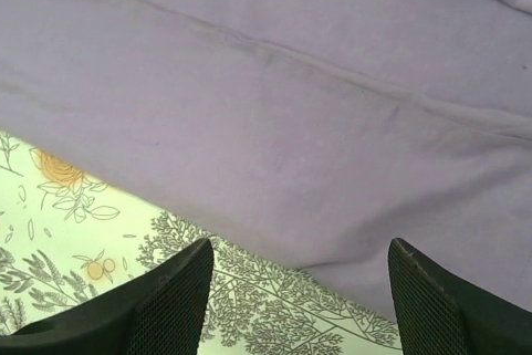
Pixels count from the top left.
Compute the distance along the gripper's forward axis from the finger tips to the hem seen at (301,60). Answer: roughly 4.7 inches
